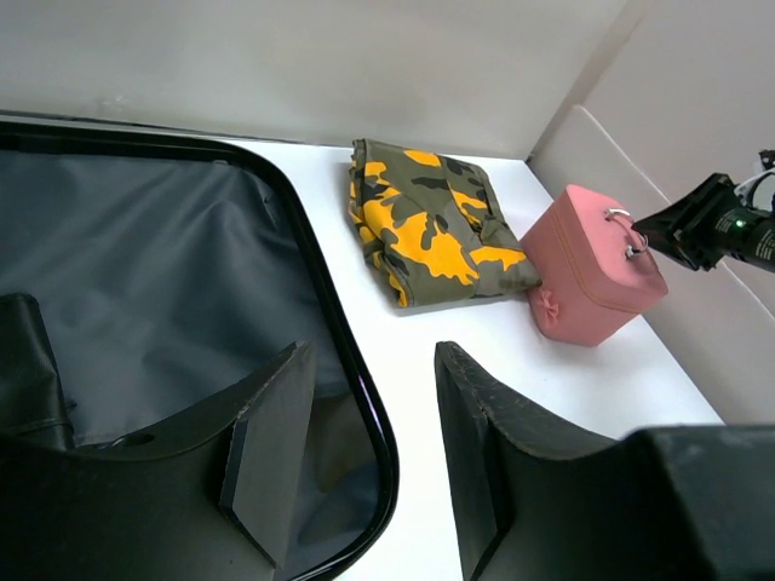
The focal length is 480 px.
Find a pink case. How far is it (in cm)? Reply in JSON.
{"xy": [596, 289], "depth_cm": 60.7}
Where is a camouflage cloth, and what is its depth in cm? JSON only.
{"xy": [434, 233], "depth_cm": 65.0}
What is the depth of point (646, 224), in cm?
63.8
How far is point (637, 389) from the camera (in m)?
0.708
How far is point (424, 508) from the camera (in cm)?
45.9
